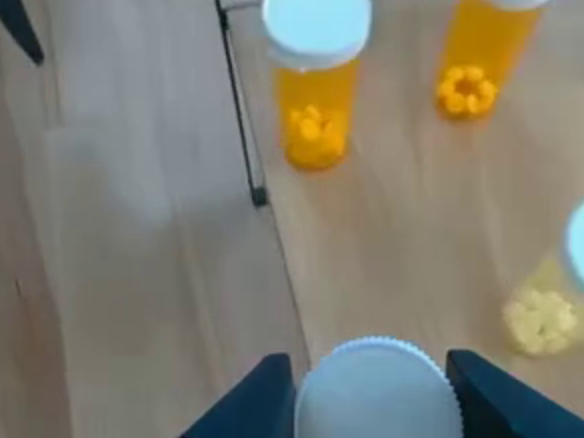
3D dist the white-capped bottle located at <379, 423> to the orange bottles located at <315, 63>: 93 mm
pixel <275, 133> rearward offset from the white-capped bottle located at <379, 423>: 126 mm
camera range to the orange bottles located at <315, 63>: 157 mm
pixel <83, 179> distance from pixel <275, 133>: 194 mm
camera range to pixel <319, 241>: 201 mm
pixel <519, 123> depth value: 215 mm
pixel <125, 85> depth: 402 mm
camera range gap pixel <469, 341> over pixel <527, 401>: 104 mm
